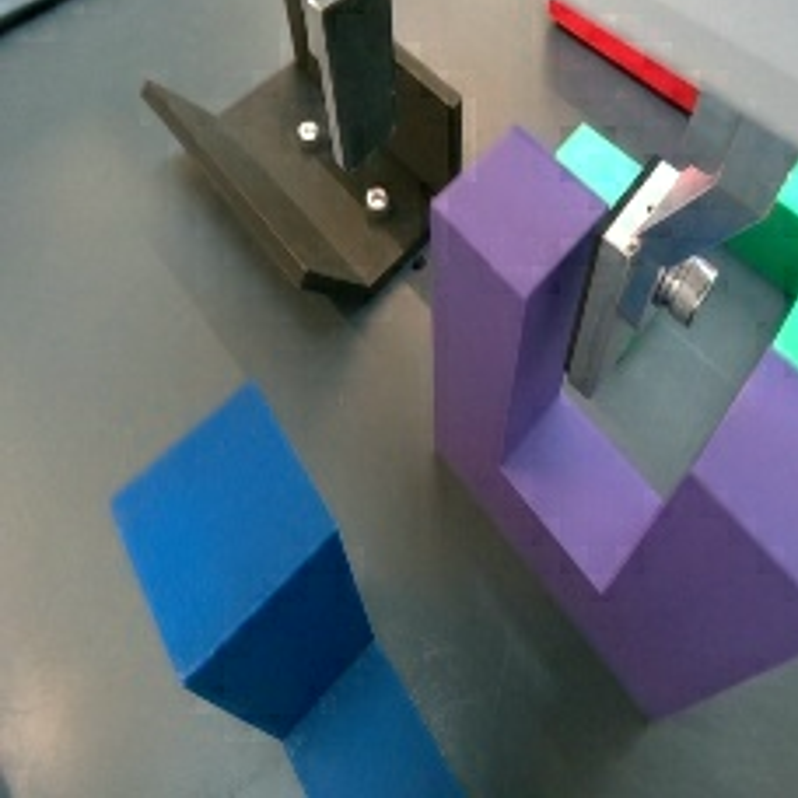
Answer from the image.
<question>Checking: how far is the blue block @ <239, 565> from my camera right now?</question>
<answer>0.093 meters</answer>
